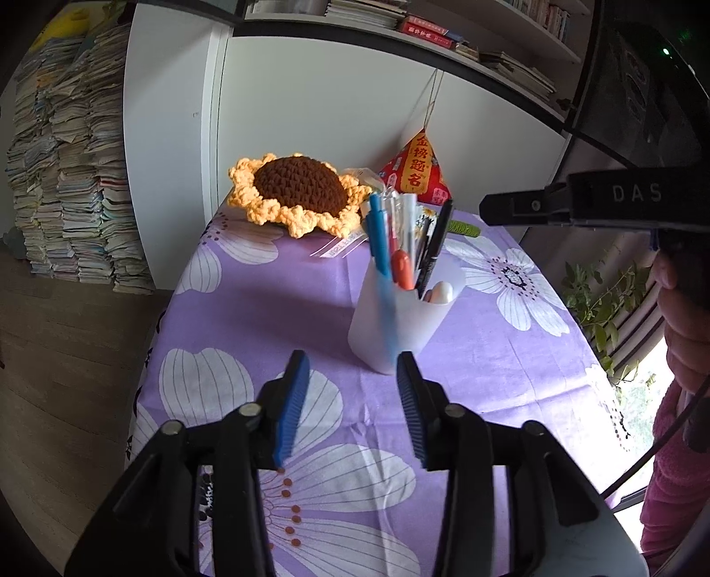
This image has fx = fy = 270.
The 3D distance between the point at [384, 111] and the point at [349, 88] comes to 103 millimeters.
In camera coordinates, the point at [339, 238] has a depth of 331 millimeters.
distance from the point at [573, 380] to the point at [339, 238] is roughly 367 millimeters
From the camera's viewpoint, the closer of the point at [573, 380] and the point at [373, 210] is the point at [373, 210].
